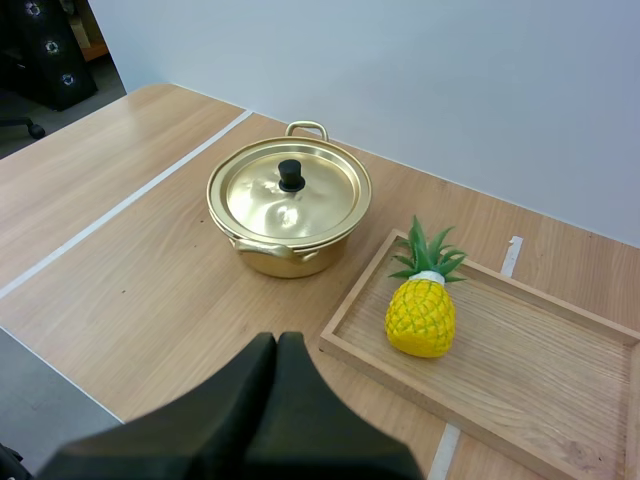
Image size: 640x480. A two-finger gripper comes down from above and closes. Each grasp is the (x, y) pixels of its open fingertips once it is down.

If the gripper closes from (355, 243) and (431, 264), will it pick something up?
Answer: No

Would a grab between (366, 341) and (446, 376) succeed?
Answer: No

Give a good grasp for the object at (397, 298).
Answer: [[379, 279], [471, 292]]

